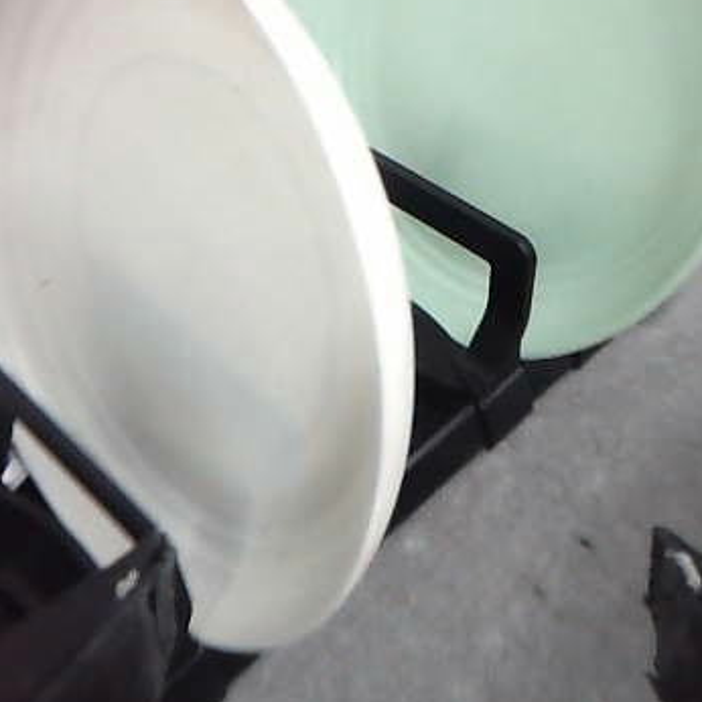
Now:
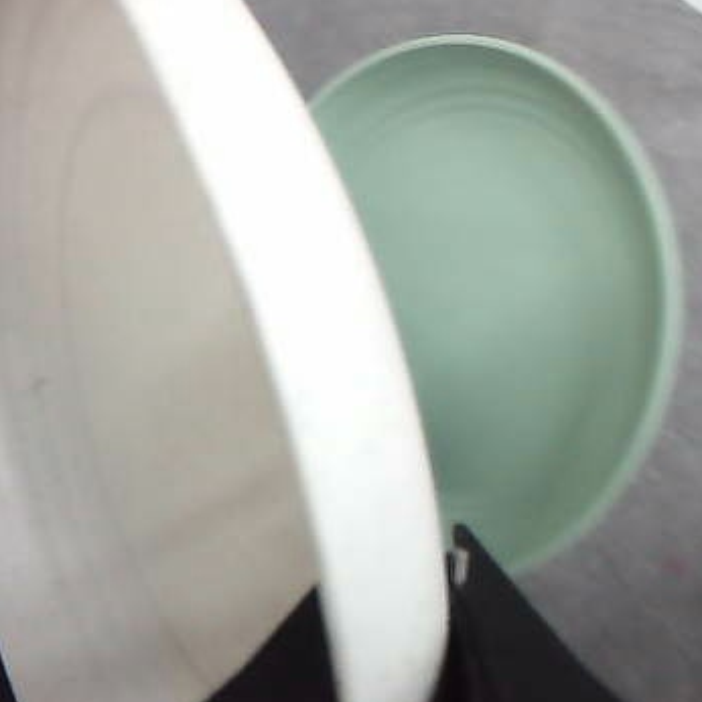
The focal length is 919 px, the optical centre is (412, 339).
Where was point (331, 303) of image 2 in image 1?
moved
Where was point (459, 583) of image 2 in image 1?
on the gripper
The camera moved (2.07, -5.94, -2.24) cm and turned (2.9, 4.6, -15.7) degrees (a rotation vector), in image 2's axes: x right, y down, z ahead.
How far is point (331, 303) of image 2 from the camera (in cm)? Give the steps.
Same point in image 1: it moved, so can't triangulate
Depth by eye ≈ 7.7 cm
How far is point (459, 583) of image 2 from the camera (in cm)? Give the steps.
Same point in image 1: it moves with the camera, so can't triangulate
Depth by eye ≈ 10.8 cm
